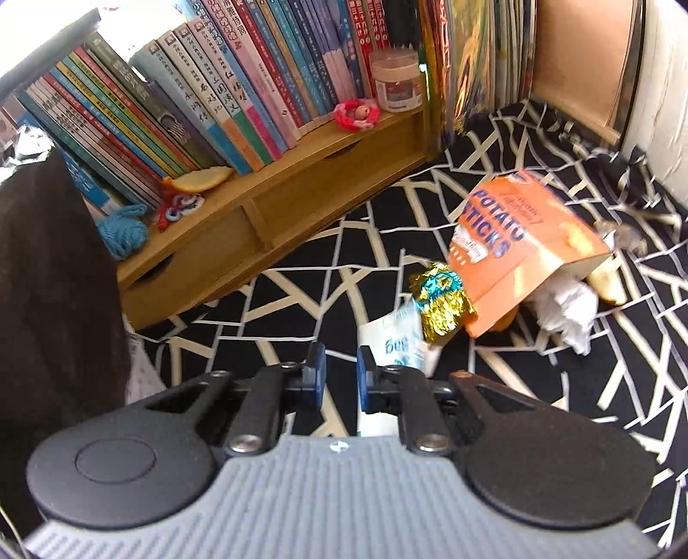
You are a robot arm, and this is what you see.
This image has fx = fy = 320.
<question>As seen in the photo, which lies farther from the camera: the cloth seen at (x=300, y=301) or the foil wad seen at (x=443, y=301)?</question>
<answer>cloth</answer>
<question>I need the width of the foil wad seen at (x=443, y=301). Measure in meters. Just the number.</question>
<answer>0.039</answer>
